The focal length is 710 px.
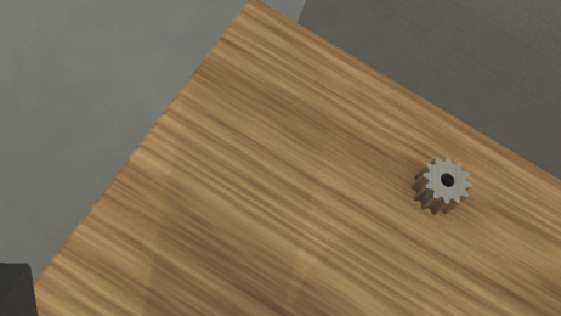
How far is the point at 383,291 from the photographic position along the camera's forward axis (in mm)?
437

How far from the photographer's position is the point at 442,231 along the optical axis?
463 mm

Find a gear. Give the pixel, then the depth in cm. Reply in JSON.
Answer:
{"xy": [441, 186], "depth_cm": 45.3}

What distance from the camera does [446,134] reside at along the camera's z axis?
1.627ft

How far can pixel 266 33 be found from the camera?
19.65 inches

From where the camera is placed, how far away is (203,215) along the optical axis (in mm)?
432

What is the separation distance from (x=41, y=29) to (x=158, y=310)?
0.997 meters

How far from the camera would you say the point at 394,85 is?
0.504 metres

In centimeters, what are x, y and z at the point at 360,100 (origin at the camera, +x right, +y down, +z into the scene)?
(5.5, -4.0, 49.2)

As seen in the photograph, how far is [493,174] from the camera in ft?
1.609

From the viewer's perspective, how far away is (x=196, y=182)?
17.34 inches

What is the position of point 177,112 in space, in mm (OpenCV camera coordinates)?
(-66, -29, 458)
